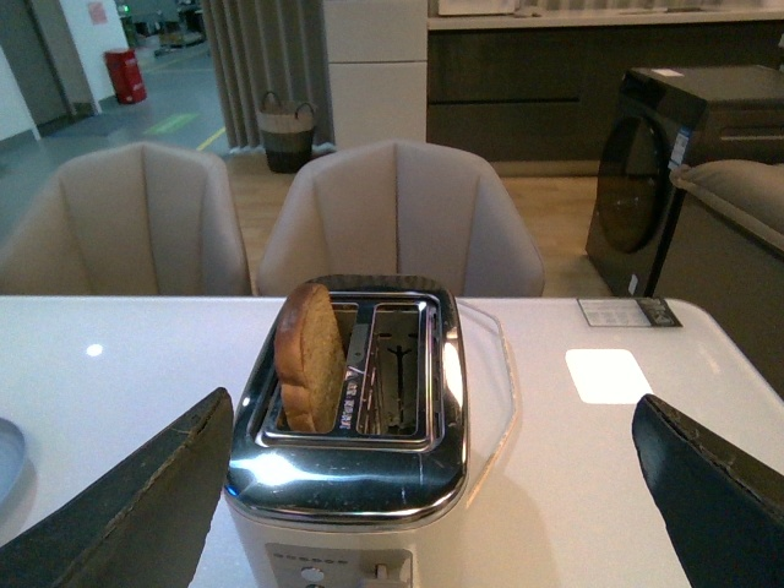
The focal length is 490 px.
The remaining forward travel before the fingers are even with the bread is 7.4 inches.
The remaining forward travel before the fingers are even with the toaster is 3.6 inches.
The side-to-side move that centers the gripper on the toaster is 1.3 inches left.
